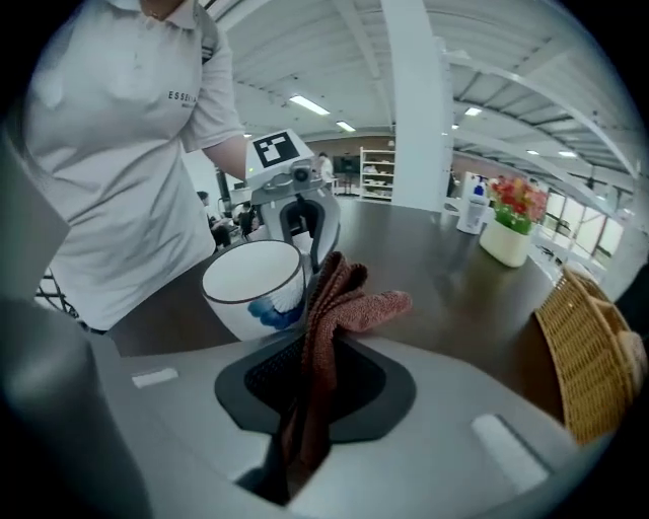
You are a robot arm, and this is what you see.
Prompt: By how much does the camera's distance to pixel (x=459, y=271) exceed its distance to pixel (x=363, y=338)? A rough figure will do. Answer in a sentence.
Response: Relative to pixel (x=363, y=338), pixel (x=459, y=271) is further back by 14 cm.

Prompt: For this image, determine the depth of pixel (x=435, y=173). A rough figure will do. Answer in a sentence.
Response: From the lens, pixel (x=435, y=173) is about 58 cm away.

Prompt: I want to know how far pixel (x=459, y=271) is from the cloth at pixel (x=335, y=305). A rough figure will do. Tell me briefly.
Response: Straight-line distance, pixel (x=459, y=271) to the cloth at pixel (x=335, y=305): 28 cm.

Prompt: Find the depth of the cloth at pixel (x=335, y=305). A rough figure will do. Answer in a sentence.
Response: The depth of the cloth at pixel (x=335, y=305) is 10 cm.

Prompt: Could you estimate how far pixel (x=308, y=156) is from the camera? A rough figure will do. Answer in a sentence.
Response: In camera coordinates, pixel (x=308, y=156) has a depth of 18 cm.

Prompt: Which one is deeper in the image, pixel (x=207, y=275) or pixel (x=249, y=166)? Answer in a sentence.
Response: For pixel (x=249, y=166) versus pixel (x=207, y=275), the deeper object is pixel (x=249, y=166).

